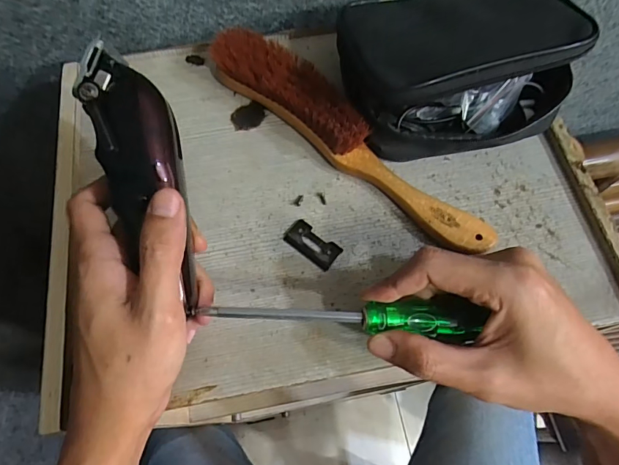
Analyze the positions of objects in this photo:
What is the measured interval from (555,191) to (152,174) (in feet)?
0.960

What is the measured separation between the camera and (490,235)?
0.980 feet

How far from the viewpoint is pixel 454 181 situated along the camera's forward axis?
332 millimetres

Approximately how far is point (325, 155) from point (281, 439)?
0.967 meters

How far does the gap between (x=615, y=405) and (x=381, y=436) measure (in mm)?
953

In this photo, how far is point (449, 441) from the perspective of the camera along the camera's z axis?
59.3 centimetres

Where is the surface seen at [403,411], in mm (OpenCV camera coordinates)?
(244, 466, 1103)

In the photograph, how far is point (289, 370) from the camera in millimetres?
279

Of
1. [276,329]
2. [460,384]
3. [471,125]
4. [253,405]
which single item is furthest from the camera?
[253,405]

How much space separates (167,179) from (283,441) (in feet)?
3.322

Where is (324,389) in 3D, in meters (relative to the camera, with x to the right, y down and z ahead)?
(0.018, 0.199, 0.536)

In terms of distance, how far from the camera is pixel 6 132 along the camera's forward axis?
48.1 cm

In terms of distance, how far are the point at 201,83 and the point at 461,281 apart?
10.98 inches

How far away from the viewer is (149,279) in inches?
8.65

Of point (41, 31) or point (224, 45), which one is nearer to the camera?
point (224, 45)

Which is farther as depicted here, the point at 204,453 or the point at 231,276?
the point at 204,453

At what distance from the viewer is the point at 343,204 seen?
1.066 feet

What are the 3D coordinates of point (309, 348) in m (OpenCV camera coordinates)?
(0.000, 0.078, 0.284)

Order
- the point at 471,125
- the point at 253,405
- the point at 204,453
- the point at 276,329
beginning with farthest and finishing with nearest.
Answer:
1. the point at 204,453
2. the point at 253,405
3. the point at 471,125
4. the point at 276,329

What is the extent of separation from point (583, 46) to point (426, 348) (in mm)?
222

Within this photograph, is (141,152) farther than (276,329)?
No

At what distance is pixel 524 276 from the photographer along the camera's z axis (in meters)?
0.218

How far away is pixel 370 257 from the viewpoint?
0.308 metres
